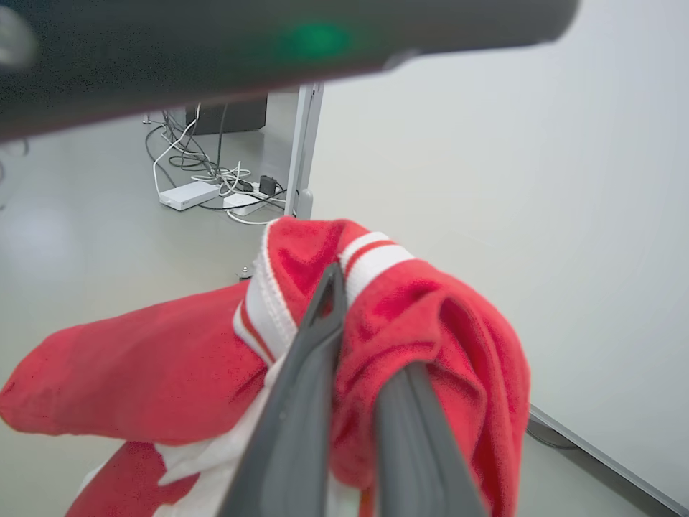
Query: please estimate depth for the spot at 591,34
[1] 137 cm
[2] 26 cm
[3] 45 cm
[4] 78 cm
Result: 3
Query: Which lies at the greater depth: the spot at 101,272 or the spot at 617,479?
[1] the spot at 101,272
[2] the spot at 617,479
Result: 1
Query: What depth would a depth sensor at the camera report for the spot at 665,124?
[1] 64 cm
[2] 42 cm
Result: 2
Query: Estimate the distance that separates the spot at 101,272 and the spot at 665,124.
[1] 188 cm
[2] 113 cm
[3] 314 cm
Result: 2
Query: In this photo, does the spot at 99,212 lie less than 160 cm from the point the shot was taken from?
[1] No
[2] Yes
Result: 2
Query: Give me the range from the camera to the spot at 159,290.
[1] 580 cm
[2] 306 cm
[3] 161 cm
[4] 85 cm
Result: 4
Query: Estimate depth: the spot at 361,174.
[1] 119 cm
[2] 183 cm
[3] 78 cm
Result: 3
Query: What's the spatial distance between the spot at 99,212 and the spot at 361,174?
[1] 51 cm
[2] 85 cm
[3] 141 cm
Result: 2
